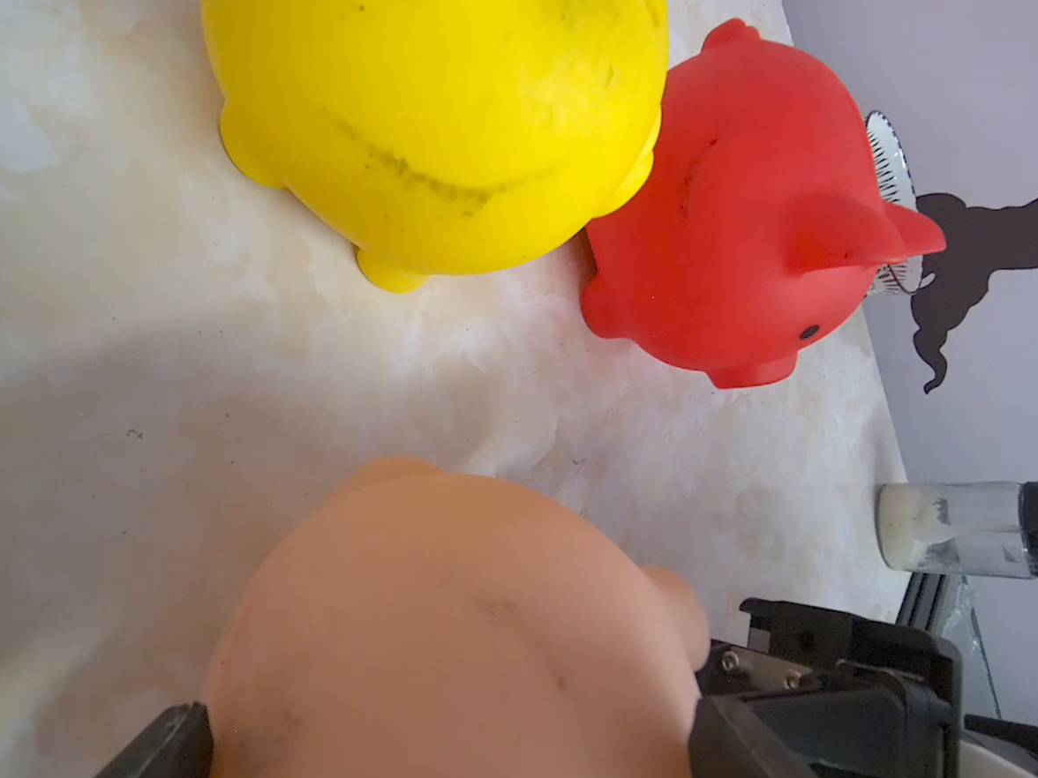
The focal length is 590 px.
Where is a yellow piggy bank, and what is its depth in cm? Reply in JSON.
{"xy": [439, 45], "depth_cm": 10.8}
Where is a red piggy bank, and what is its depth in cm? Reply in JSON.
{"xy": [756, 233], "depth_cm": 19.7}
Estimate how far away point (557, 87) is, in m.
0.12
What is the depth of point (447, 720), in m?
0.09
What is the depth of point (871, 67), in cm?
50.5
